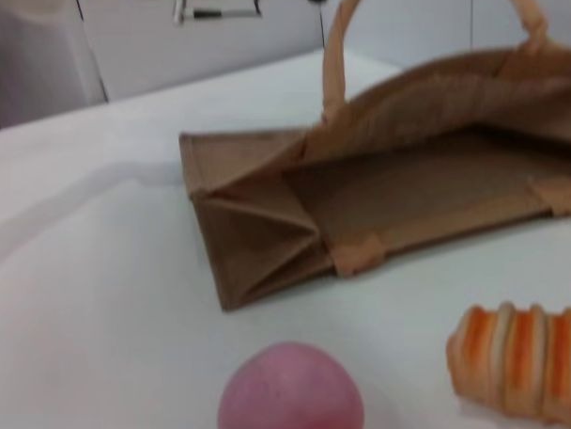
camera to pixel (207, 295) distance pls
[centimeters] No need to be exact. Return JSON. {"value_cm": 42}
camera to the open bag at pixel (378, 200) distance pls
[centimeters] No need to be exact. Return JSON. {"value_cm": 50}
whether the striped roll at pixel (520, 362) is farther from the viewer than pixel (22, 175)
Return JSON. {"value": false}
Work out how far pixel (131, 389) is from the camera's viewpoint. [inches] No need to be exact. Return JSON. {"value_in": 14}
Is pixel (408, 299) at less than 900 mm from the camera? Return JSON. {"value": true}
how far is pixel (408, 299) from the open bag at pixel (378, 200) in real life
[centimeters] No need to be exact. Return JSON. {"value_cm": 13}
